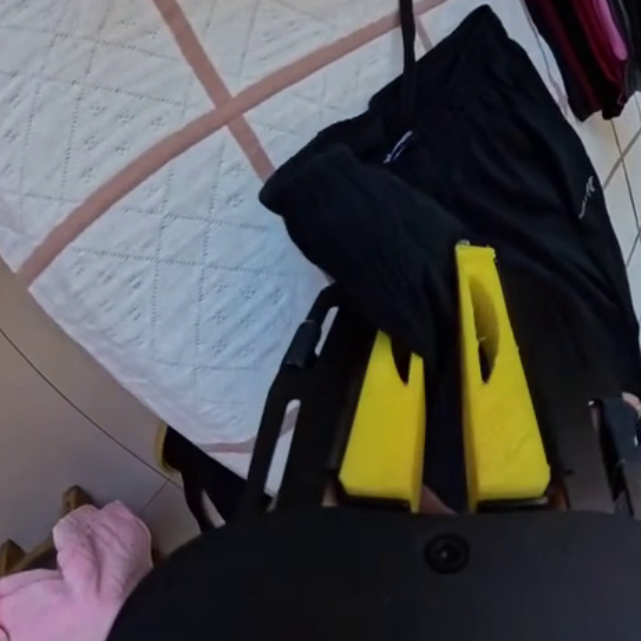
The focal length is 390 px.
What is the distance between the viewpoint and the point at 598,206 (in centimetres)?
47.1

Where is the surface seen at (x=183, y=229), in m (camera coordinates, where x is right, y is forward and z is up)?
(-0.093, 0.253, 0.057)

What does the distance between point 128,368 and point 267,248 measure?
143 mm

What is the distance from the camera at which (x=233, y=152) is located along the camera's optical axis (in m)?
0.251

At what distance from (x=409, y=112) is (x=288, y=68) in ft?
0.366

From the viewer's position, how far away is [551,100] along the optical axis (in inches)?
15.42

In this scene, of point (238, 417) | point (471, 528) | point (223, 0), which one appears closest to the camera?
point (471, 528)

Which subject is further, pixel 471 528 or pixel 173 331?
pixel 173 331

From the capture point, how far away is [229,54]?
0.231m

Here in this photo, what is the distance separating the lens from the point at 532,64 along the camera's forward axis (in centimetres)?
36.2

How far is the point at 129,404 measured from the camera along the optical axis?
0.871 metres

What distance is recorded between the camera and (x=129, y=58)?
0.205 metres

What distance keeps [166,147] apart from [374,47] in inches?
7.77

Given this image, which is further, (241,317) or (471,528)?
(241,317)

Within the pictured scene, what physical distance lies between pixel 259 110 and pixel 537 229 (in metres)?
0.348

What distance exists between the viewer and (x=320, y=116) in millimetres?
273

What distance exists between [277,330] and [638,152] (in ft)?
2.912

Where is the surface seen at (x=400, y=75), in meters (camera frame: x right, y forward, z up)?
(0.063, 0.301, 0.220)

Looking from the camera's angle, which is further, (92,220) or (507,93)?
(507,93)

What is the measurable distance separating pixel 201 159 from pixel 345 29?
16.6cm

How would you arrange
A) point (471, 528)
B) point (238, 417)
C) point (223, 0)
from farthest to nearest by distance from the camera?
1. point (238, 417)
2. point (223, 0)
3. point (471, 528)

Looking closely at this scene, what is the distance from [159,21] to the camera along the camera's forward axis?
0.204 metres

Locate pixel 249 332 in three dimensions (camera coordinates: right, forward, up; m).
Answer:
(-0.053, 0.293, -0.010)
